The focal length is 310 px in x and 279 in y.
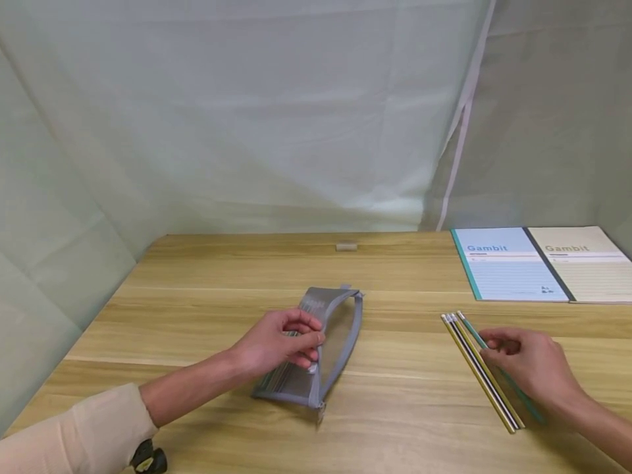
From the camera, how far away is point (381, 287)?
585 mm

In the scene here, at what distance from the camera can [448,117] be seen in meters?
0.520

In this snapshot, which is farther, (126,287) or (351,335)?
(126,287)

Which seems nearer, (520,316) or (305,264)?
(520,316)

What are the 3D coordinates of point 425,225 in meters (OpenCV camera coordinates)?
(0.245, -0.028, 0.696)

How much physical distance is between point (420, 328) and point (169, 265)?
535 millimetres

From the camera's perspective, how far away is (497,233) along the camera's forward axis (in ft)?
2.201

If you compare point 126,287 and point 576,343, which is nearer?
point 576,343

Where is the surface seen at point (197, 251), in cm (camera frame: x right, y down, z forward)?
(-27.7, 3.7, 71.6)

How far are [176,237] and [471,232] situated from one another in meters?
0.686

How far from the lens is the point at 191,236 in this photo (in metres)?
0.756

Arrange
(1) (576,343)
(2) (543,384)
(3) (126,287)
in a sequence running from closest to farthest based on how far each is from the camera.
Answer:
(2) (543,384) < (1) (576,343) < (3) (126,287)

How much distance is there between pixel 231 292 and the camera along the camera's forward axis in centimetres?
60.9

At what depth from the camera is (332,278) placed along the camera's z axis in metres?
0.613

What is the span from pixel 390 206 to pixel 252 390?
0.458m

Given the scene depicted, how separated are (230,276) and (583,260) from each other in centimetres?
68.8

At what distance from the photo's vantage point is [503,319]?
509 mm

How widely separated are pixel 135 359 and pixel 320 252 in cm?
39.6

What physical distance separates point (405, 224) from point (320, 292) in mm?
268

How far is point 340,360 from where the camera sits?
0.469 metres

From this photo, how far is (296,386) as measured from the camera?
1.448 ft

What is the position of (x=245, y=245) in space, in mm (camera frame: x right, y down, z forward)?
(-166, 22, 723)

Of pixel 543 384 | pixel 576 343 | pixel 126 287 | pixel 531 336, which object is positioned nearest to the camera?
pixel 543 384
